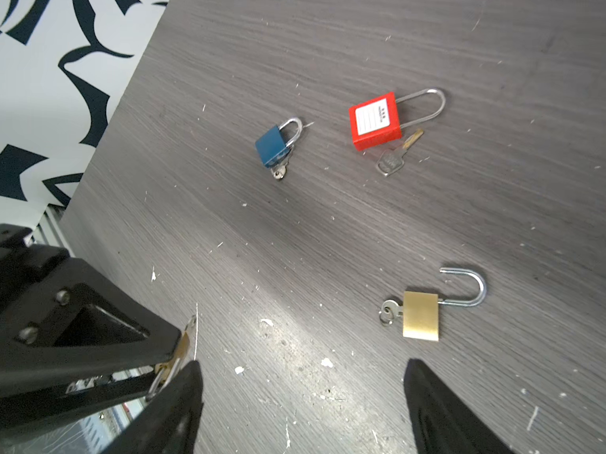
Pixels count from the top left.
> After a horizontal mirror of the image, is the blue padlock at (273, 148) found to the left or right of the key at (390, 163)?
right
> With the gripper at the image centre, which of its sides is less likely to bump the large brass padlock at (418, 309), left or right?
left
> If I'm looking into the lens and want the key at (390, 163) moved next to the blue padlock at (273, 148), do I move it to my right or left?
right
